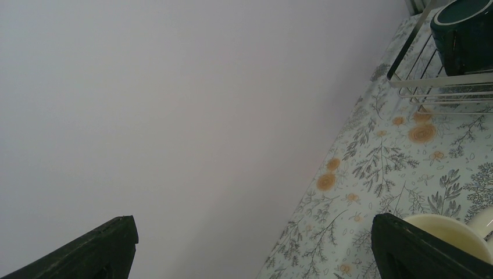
- Would the horizontal pixel coordinate of the centre be larger than that of the rack @ <442, 94>? Return JSON.
- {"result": "no"}
- If you stood in front of the camera looking at it, would the black mug @ <461, 24> be on your left? Return JSON.
- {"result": "yes"}
